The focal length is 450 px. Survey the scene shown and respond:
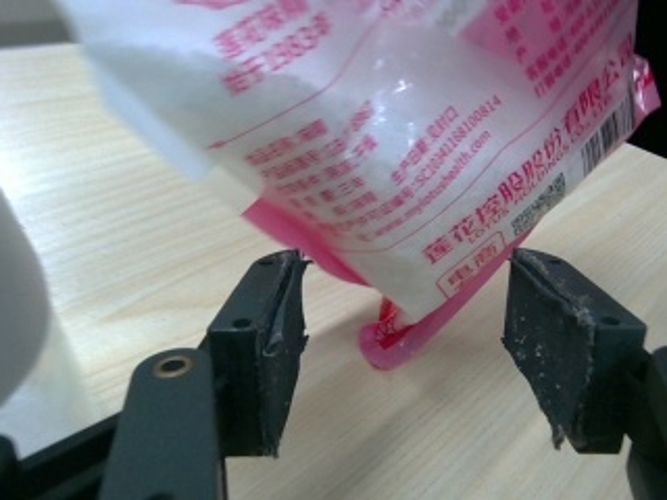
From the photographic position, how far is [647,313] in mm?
194

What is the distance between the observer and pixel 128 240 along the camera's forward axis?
8.25 inches

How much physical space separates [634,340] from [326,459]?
98 mm

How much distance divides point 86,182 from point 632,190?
0.33 meters

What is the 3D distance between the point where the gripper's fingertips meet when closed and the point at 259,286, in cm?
4.0

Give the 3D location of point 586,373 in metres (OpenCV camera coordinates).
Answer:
(0.041, 0.020, 0.070)

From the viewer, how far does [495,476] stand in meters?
0.13

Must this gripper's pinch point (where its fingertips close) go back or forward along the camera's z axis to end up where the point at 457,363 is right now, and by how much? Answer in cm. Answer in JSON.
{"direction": "forward", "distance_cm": 5.4}

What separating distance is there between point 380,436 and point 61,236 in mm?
163

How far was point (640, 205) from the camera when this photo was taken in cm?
27.0

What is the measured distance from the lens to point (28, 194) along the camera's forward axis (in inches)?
9.12

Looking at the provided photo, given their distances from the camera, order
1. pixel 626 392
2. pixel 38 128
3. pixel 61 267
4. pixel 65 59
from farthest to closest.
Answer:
pixel 65 59 → pixel 38 128 → pixel 61 267 → pixel 626 392

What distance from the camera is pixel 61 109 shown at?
1.012 feet

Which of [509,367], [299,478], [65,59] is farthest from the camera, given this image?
[65,59]

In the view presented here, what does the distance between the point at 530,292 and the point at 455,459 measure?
74mm

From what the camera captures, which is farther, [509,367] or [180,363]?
[509,367]

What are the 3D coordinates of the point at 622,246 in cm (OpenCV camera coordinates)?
(15.7, -0.2, 23.4)

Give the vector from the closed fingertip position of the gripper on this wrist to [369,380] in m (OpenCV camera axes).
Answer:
(-0.006, 0.038, 0.047)

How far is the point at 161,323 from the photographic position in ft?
0.57

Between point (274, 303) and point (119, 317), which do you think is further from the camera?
point (119, 317)

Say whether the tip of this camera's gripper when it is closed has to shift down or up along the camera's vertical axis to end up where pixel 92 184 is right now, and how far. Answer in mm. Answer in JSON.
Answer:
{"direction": "up", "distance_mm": 41}

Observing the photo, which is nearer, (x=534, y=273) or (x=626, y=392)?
(x=626, y=392)

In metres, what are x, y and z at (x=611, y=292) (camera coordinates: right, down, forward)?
(0.132, 0.020, 0.204)

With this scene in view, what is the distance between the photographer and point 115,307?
17.8 cm

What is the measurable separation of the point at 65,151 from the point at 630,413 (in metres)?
0.29

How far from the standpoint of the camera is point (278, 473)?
132 millimetres

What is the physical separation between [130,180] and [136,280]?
0.08 m
